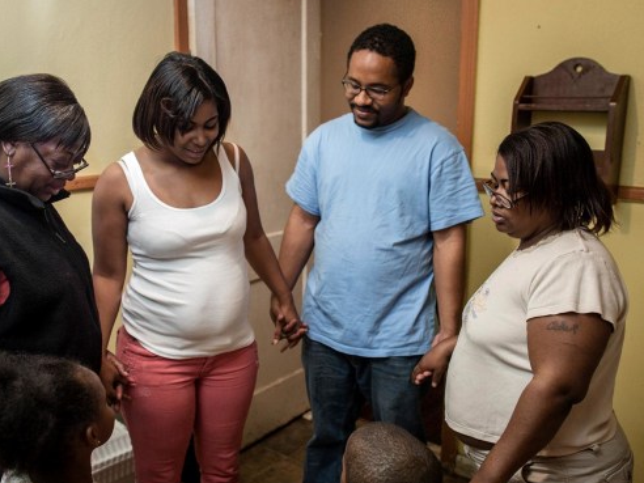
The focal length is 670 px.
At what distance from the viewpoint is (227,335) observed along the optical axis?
1722mm

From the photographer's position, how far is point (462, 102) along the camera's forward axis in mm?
2441

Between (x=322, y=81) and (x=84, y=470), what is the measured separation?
2.69m

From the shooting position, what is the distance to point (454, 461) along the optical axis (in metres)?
2.68

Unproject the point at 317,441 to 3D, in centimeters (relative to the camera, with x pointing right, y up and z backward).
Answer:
(-1, -63, -211)

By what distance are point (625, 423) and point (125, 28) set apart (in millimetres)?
2145

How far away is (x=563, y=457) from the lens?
1.27 metres

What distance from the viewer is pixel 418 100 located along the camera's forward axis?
132 inches

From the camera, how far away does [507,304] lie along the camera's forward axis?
1.26 m

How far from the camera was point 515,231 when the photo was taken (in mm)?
1306

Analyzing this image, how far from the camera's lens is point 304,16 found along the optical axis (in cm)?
281

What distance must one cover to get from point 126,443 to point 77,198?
798mm

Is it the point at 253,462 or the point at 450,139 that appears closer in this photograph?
the point at 450,139

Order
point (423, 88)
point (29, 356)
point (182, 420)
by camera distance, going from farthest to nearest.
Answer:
1. point (423, 88)
2. point (182, 420)
3. point (29, 356)

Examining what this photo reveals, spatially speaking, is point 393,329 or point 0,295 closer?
point 0,295

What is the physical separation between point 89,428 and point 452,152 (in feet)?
3.85

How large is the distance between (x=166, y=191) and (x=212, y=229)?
143 millimetres

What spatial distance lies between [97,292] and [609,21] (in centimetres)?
172

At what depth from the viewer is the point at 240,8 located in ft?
8.37

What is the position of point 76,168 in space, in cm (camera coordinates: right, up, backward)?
(-47, 14, -128)

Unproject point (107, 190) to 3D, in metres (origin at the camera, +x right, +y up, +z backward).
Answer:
(-0.51, 0.12, -1.59)

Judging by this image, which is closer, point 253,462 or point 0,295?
point 0,295

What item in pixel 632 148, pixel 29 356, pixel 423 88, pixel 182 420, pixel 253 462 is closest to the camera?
pixel 29 356
